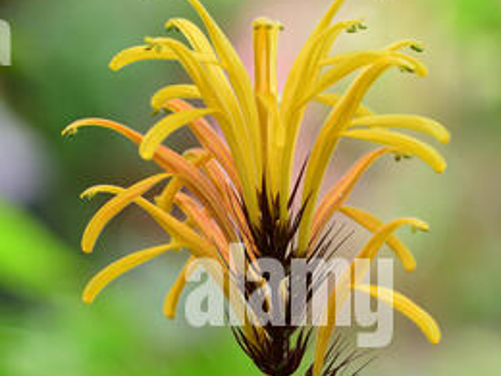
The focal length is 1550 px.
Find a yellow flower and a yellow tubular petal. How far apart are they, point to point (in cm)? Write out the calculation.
Yellow flower: pixel (264, 159), depth ≈ 40.9 cm
Yellow tubular petal: pixel (311, 72), depth ≈ 41.0 cm
Difference across the image ≈ 2.6 cm
Depth difference = 41.0 − 40.9 = 0.1 cm
Distance = √(difference across the image² + depth difference²) = √(2.6² + 0.1²) = 2.6 cm
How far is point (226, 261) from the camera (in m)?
0.420
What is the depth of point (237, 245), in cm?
41.8
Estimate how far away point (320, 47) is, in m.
0.411
